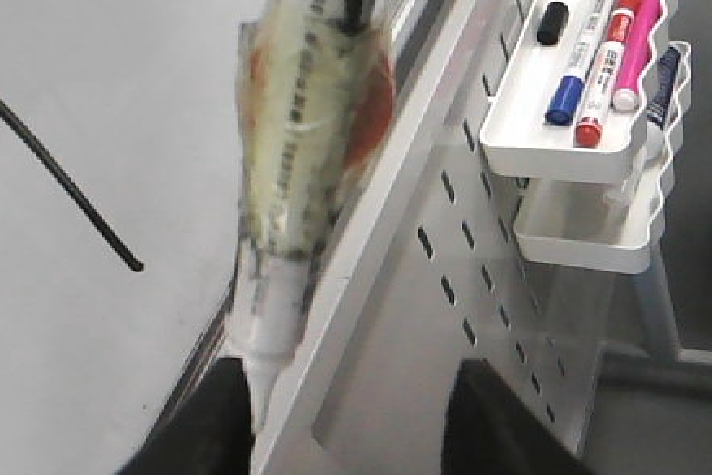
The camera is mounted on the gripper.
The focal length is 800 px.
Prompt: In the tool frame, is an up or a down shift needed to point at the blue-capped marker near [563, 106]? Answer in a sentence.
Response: It's down.

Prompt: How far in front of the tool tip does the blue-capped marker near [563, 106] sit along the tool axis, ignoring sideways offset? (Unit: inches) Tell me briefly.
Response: The blue-capped marker near [563, 106]: 14.6 inches.

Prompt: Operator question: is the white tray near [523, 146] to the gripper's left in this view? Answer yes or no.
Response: no

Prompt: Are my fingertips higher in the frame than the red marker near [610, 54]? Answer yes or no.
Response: No.

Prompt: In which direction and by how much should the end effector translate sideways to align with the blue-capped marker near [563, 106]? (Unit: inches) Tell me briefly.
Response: 5.3 inches right or so.

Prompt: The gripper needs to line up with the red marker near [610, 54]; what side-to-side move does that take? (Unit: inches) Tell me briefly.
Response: 6.6 inches right or so.

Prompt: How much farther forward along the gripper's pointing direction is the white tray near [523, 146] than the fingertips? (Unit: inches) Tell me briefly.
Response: About 13.5 inches along the axis.

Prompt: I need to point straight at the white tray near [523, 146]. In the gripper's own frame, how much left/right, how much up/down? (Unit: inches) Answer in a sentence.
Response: Shift 4.1 inches right and 2.7 inches down.

